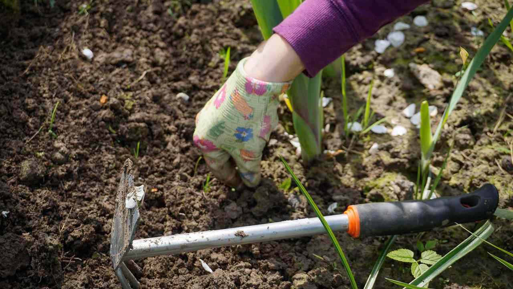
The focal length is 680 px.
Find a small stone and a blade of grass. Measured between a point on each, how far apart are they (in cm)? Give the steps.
Small stone: at (427, 76), depth ≈ 78.9 cm
Blade of grass: at (455, 254), depth ≈ 59.8 cm
Gap across the image ≈ 17.8 cm
Depth gap = 78.9 - 59.8 = 19.1 cm
Distance = √(gap across the image² + depth gap²) = √(17.8² + 19.1²) = 26.1 cm
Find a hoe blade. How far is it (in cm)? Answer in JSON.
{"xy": [124, 219], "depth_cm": 58.7}
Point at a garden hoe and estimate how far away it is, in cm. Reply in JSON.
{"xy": [285, 230], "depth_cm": 61.0}
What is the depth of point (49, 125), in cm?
70.8
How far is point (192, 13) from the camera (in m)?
0.86
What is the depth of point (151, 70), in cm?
78.2
